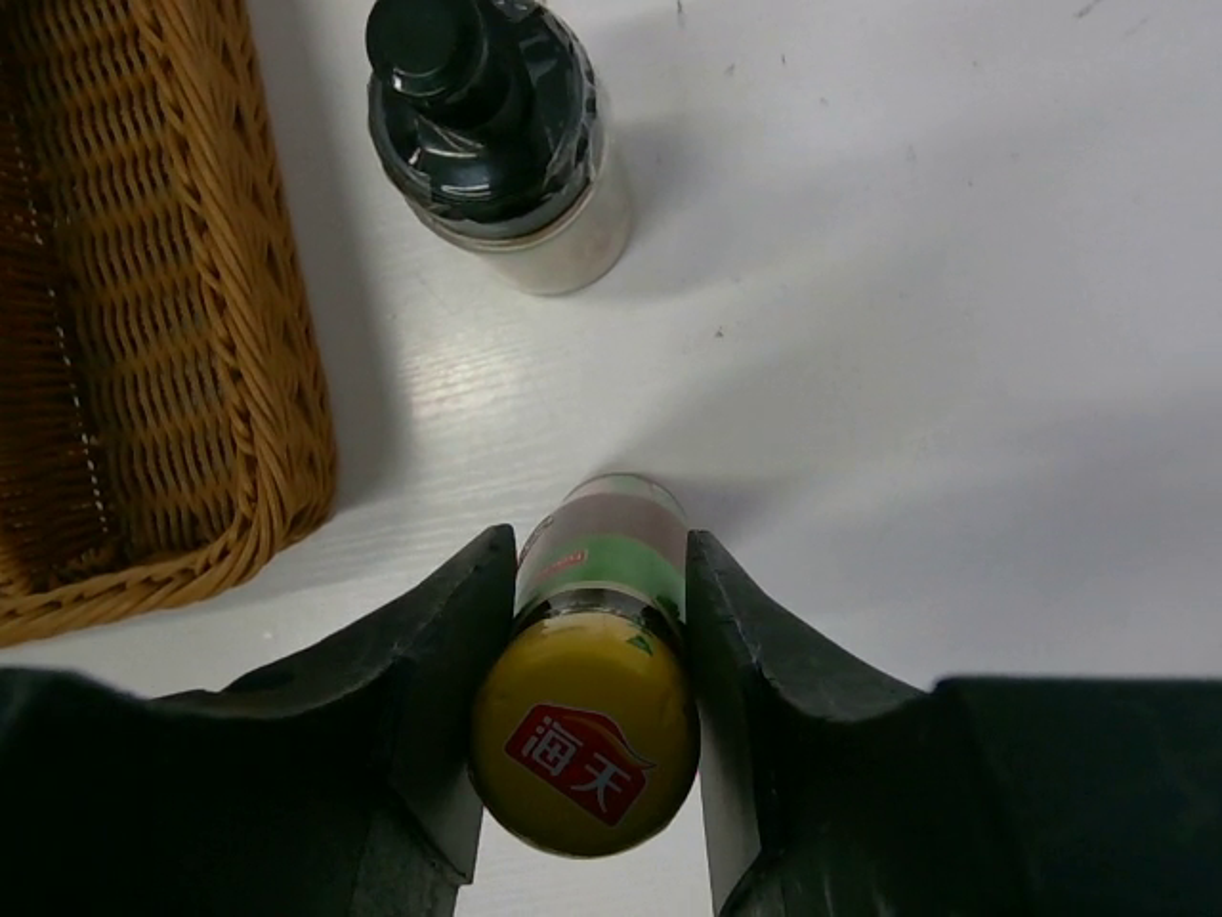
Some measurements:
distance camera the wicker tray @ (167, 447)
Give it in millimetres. 297 millimetres.
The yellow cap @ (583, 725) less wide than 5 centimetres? Yes.
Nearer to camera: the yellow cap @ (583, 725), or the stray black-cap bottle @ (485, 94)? The yellow cap.
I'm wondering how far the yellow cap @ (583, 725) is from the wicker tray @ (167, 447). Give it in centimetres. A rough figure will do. 27 centimetres.
